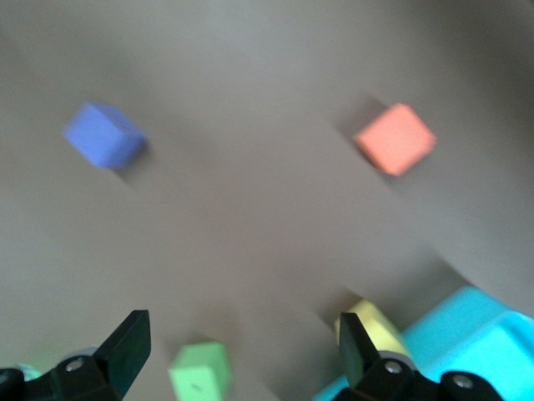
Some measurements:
Question: Current distance from fingertips to the block at 101,133? Answer in centimeters.
Answer: 35.9 centimeters

